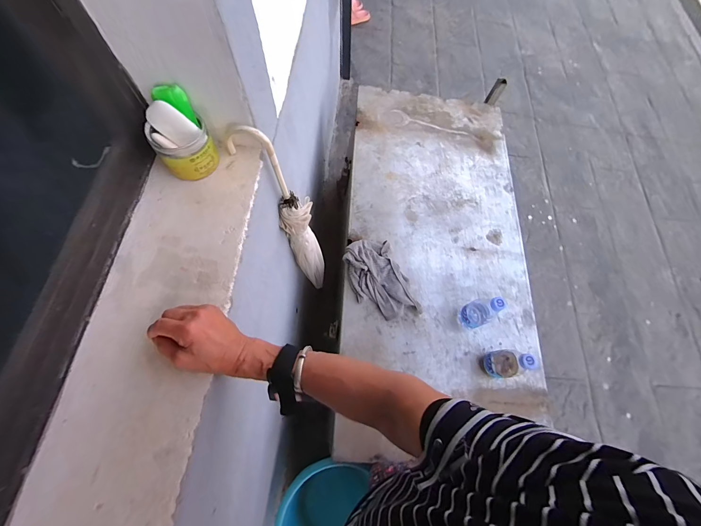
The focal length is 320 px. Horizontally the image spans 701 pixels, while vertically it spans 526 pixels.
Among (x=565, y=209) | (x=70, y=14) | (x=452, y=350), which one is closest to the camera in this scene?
(x=70, y=14)

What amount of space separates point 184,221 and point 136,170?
0.12 m

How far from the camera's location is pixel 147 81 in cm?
47.1

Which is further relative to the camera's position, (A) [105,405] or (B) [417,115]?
(B) [417,115]

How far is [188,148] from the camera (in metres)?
0.49

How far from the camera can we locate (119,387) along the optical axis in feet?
1.33

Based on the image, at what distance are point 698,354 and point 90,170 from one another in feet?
9.51

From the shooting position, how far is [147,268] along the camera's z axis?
461mm

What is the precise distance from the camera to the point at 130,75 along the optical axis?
46.6 centimetres

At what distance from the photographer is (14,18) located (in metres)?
0.32

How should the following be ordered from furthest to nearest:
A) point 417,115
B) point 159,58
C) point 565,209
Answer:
point 565,209 → point 417,115 → point 159,58

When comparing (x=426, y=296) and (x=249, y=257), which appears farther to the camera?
(x=426, y=296)

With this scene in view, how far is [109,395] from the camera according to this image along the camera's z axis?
1.318ft

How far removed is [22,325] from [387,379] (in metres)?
0.41

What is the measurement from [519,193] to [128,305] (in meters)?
1.95

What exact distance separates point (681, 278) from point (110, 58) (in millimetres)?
2895

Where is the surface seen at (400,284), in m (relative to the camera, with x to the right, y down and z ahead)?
(0.139, 0.061, 0.881)

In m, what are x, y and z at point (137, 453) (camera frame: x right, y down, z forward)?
(-0.257, 0.229, 0.383)

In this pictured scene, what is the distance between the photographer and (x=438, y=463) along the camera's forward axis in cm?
28.2

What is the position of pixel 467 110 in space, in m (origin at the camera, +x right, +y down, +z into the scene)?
(0.451, -0.588, 1.220)

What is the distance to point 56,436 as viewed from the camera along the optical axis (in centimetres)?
38.6

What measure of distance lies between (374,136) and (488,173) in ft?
1.38
